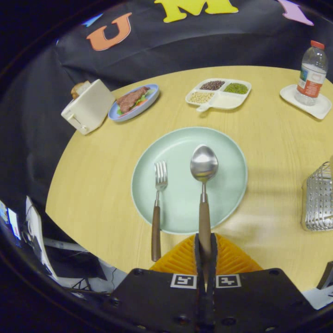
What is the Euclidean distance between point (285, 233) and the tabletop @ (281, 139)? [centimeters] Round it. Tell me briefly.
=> Around 21 centimeters, point to point.
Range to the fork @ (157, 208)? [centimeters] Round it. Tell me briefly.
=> Somewhere near 23 centimeters.
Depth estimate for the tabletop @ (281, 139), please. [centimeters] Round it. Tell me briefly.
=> Close to 22 centimeters.
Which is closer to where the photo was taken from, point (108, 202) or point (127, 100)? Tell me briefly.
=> Pretty sure it's point (108, 202).
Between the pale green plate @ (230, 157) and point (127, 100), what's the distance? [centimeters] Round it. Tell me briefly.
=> I'd say 44 centimeters.
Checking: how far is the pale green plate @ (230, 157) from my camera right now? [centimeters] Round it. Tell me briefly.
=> Roughly 24 centimeters from the viewpoint.
